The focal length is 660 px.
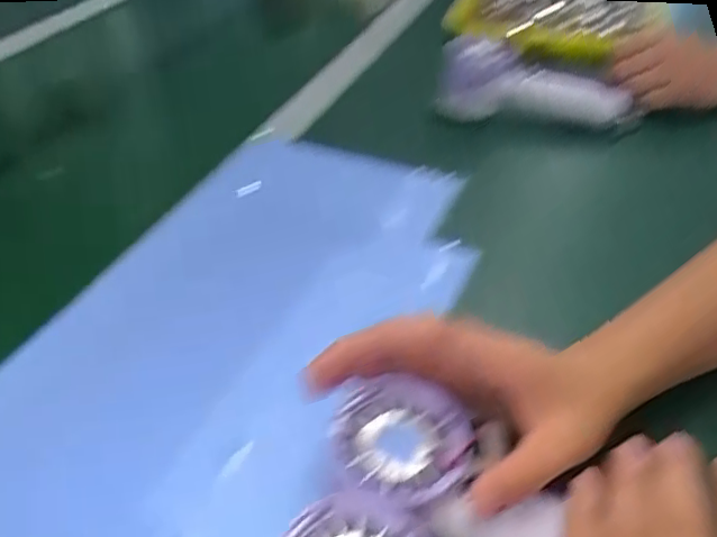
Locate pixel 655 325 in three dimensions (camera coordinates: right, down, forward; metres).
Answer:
(0.167, 0.032, 0.369)

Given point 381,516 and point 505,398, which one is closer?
point 381,516

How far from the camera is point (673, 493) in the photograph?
219 mm

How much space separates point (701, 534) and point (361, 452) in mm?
143

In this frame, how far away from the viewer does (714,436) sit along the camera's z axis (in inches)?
15.40

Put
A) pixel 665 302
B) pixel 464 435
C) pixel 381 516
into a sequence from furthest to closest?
pixel 665 302, pixel 464 435, pixel 381 516

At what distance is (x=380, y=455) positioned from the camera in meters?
0.30

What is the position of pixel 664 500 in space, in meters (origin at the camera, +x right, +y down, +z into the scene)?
(0.102, 0.077, 0.219)

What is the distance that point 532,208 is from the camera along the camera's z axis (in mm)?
710

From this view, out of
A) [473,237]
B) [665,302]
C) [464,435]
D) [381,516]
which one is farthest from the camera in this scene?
[473,237]

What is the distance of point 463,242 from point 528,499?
0.38m

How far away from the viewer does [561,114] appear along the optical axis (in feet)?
2.26

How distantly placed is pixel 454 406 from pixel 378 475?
5.3cm

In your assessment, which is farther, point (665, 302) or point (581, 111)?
point (581, 111)

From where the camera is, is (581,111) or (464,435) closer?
(464,435)

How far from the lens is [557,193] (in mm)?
725

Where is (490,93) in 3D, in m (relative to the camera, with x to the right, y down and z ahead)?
(0.128, -0.170, 0.638)

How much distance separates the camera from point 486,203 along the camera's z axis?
0.66 m

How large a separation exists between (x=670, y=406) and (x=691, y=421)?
0.64 inches

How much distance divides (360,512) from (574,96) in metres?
0.56

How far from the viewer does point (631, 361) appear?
347 mm

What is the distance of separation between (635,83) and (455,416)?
48.9 cm

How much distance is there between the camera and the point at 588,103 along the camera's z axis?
705 millimetres
